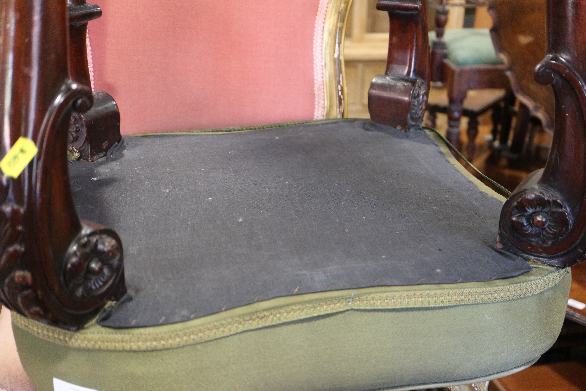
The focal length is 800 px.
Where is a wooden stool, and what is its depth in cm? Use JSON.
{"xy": [471, 111], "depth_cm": 202.3}
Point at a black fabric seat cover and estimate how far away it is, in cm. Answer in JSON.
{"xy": [283, 215], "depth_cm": 85.5}
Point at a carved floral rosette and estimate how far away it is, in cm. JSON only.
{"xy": [540, 218], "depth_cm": 80.4}
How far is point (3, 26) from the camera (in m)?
0.731
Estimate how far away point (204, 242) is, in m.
0.820
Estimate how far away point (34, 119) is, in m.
0.728
